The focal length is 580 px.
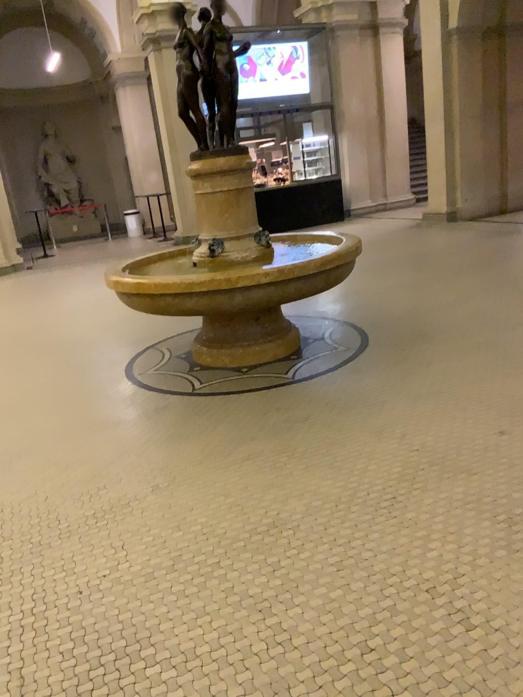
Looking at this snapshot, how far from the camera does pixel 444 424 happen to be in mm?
2994

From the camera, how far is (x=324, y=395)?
11.8 ft

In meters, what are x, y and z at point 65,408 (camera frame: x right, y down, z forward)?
(-1.32, 0.46, 3.93)

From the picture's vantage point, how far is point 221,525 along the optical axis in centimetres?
240

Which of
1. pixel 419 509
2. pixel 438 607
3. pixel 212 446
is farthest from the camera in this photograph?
pixel 212 446

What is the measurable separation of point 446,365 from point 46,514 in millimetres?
2565

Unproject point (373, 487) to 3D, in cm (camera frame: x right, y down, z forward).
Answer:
(49, 64, 253)

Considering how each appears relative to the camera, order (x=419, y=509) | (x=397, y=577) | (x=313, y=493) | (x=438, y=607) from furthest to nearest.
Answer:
(x=313, y=493) > (x=419, y=509) > (x=397, y=577) > (x=438, y=607)

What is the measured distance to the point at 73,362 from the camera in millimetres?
4895

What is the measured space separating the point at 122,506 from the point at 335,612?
1177 millimetres

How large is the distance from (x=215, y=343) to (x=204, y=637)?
108 inches

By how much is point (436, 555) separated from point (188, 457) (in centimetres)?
140

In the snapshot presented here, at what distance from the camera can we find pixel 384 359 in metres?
4.06

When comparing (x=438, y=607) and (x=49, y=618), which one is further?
(x=49, y=618)

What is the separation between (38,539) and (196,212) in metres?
2.67

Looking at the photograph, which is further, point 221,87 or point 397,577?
point 221,87

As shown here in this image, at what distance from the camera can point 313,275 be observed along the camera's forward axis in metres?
3.83

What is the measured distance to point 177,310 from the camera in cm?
379

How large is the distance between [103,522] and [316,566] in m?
0.99

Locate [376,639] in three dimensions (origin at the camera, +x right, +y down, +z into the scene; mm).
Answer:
(346, 895, 1733)

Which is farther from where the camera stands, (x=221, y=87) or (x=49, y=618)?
(x=221, y=87)

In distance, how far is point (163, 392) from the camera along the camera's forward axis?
3.97m

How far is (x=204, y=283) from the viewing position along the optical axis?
373cm
